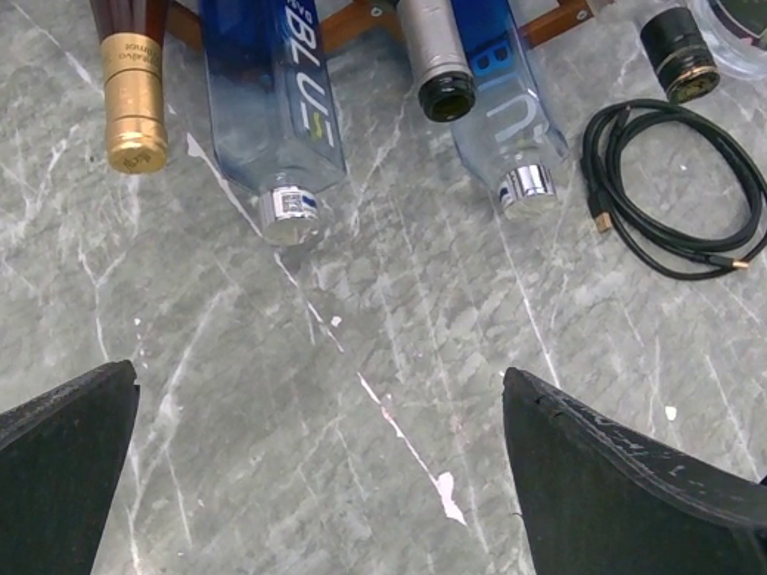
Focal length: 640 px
Trimming the image from the top edge downward, which of the wine bottle at column 139, row 11 or the blue bottle at column 508, row 136 stays visible longer? Answer: the blue bottle
Would the wine bottle at column 139, row 11 get closer to the centre if the camera's view shifted left? Answer: yes
If you listed the objects in the order a Hebrew reader scans a line, which comes last, the silver cap at column 286, row 205 or the wine bottle at column 139, row 11? Answer: the wine bottle
For someone opposite the camera, to bring the silver cap at column 286, row 205 closer to the blue bottle at column 508, row 136, should I say move it to your left or right? Answer: left
To centre the blue bottle at column 508, row 136 in the next shot, should the wrist yaw left or right? Answer: right
In standard image coordinates, where y grows downward, which of the wine bottle at column 139, row 11 or the silver cap at column 286, row 205 has the larger y value? Answer: the silver cap
